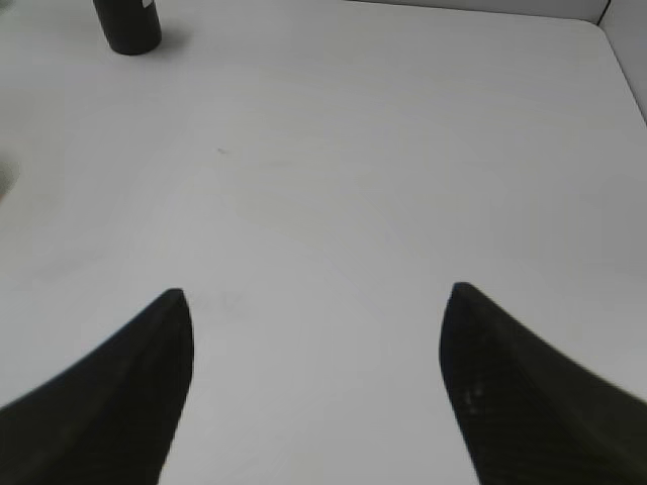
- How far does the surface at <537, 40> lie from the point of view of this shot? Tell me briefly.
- It's about 566mm away.
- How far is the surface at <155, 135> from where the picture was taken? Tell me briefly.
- Its depth is about 460mm.
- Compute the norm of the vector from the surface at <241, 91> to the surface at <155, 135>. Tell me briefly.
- It comes to 98mm.
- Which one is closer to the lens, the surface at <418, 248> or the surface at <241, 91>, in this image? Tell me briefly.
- That would be the surface at <418, 248>.
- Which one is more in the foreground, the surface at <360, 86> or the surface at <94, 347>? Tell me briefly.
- The surface at <94, 347> is nearer.
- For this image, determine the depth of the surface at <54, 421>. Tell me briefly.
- It's about 69mm away.
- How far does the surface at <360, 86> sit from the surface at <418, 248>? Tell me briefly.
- About 204mm apart.
